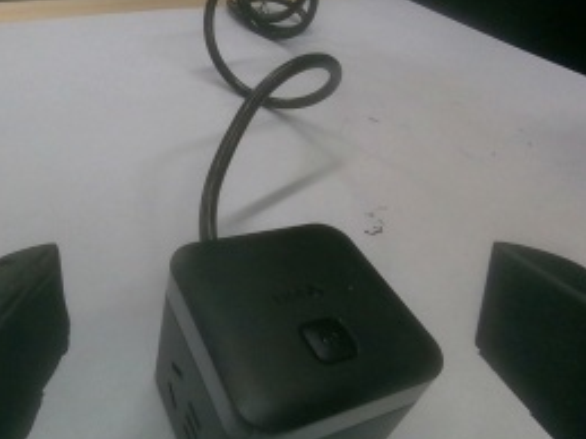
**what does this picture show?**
a black cube-shaped power strip with a cord coming out the back sits on a white surface, between two dark gripper fingers.

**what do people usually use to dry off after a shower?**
a towel

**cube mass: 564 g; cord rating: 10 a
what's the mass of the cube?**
the cube's mass is 564 g.

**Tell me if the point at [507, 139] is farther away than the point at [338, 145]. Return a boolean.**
True

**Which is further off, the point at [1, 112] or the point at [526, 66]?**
point at [526, 66]

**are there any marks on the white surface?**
yes, there are a few small dark smudges or specks on it.

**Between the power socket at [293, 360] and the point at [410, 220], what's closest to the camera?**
power socket at [293, 360]

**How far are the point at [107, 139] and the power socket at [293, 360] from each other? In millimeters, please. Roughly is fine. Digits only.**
196

